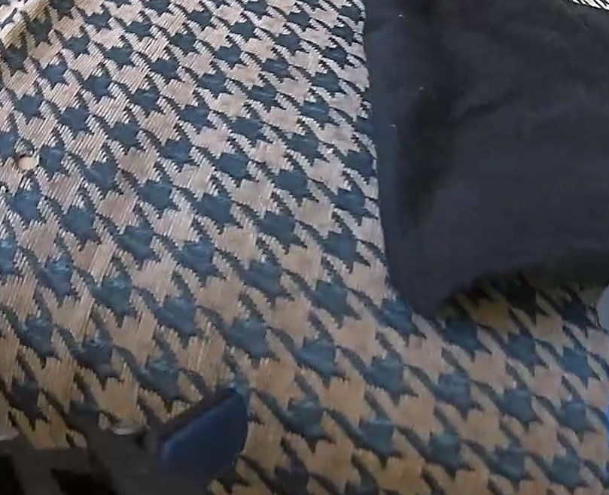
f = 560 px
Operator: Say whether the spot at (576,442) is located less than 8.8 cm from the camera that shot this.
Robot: No.
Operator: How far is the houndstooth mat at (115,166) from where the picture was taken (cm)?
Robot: Roughly 21 cm.
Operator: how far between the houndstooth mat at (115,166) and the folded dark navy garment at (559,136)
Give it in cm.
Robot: Roughly 19 cm.
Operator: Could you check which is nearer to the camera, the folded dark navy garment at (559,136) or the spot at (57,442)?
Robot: The spot at (57,442).
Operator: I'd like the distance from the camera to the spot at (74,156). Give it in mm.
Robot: Roughly 213 mm.
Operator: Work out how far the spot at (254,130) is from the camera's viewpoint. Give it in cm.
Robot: Roughly 24 cm.
